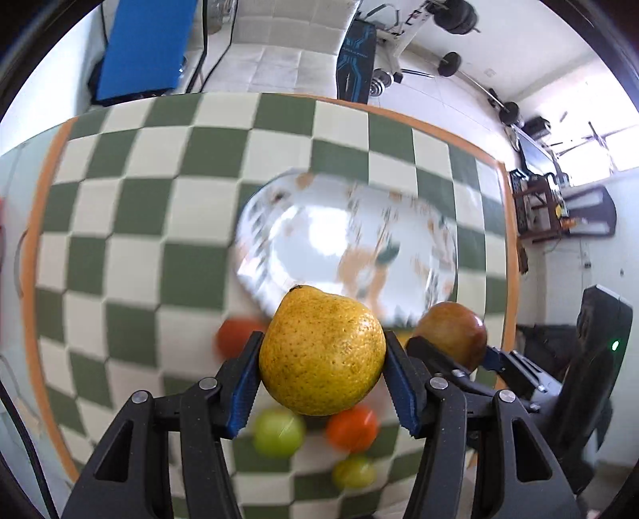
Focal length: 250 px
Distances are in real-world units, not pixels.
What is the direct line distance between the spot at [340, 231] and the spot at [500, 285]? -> Close to 13.0 inches.
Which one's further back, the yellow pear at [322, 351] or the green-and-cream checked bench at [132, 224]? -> The green-and-cream checked bench is further away.
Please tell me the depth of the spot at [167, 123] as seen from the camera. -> I'd say 8.9 inches.
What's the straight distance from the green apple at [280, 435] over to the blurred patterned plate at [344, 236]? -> About 9.0 inches, straight-line.
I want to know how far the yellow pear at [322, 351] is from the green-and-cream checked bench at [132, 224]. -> It's about 10.4 inches.
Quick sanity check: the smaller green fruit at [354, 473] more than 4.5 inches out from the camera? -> Yes.
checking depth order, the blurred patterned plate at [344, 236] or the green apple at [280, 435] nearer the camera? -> The green apple.
